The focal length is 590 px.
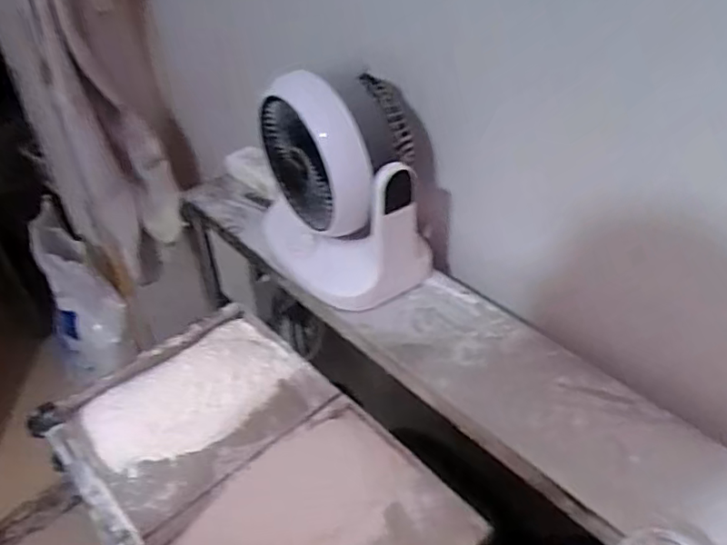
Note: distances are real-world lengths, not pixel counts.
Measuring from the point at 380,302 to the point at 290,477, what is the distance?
24.8cm

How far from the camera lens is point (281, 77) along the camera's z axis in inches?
26.41

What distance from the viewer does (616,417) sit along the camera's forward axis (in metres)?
0.641

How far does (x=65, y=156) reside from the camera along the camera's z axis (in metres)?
1.231

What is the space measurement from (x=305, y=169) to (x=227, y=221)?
287 mm

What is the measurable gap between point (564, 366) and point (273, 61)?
0.482 meters

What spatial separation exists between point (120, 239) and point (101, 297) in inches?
11.01

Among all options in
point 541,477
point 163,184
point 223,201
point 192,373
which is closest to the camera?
point 541,477

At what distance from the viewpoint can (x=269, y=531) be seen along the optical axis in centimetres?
60.6

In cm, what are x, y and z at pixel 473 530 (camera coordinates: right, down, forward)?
(11.5, 27.3, 61.9)

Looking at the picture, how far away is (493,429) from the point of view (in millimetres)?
626

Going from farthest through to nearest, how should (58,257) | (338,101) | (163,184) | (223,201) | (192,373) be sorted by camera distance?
1. (58,257)
2. (163,184)
3. (223,201)
4. (192,373)
5. (338,101)

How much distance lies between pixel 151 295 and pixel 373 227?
1.072 m

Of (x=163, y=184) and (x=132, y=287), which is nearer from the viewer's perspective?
(x=163, y=184)

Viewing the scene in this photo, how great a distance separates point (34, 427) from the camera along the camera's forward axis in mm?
1054

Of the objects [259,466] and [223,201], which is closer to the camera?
[259,466]

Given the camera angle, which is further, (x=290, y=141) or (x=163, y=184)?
(x=163, y=184)

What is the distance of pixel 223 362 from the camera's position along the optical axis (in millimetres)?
784

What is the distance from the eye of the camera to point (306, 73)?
2.008 ft

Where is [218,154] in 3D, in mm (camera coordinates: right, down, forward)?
(-263, -214, 1066)

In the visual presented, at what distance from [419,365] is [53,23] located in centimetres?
81.7

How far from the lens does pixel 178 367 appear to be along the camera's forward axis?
794mm

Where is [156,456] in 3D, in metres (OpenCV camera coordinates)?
(-0.245, 0.218, 0.695)
